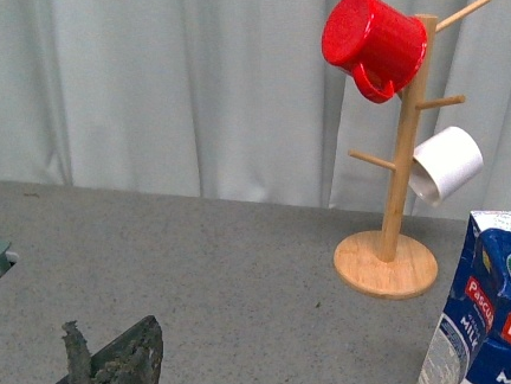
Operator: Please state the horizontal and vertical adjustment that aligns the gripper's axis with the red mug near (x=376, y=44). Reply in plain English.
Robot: Move 1.8 in to the right and 0.6 in up to align with the red mug near (x=376, y=44).
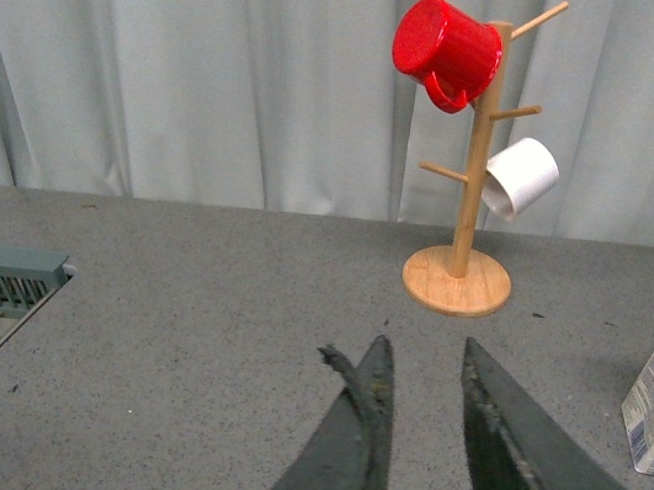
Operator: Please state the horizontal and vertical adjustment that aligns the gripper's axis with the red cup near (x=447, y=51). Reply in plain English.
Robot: Move 2.0 in to the right and 0.6 in up to align with the red cup near (x=447, y=51).
